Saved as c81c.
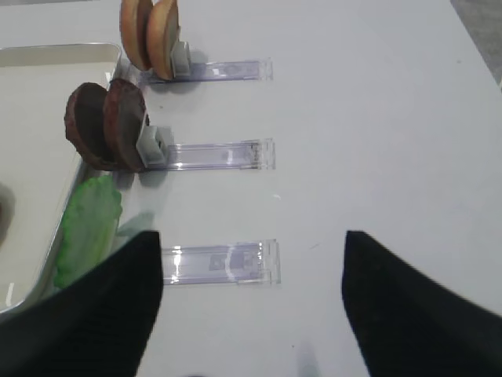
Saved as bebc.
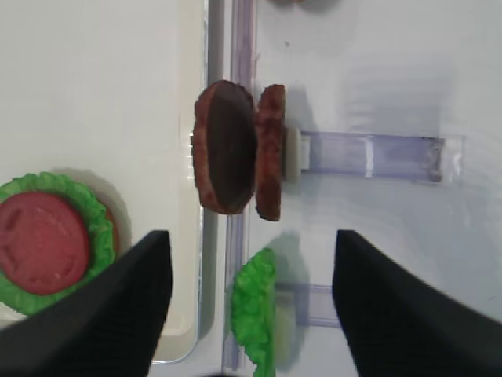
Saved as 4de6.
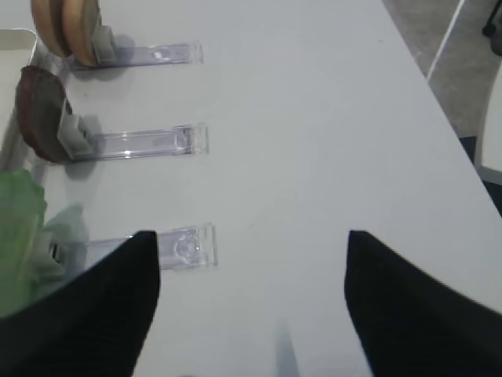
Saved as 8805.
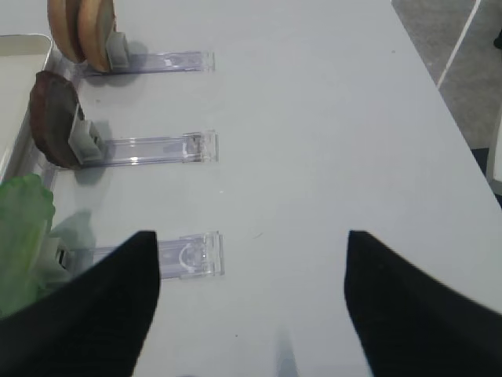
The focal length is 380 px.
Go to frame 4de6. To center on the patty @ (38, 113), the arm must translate left.
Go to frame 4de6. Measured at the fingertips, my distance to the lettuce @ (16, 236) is 0.238 m.
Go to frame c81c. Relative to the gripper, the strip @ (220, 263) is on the left.
